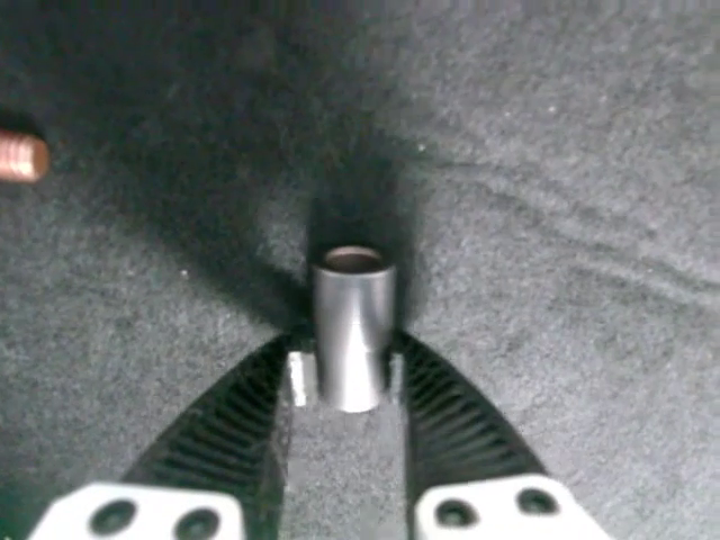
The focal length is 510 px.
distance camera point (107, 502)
Approximately 2.9 in

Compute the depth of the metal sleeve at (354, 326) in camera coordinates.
Approximately 4.4 in

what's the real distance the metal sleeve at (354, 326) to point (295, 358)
Approximately 0.7 in

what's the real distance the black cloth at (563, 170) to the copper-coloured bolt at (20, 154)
Approximately 4.5 in

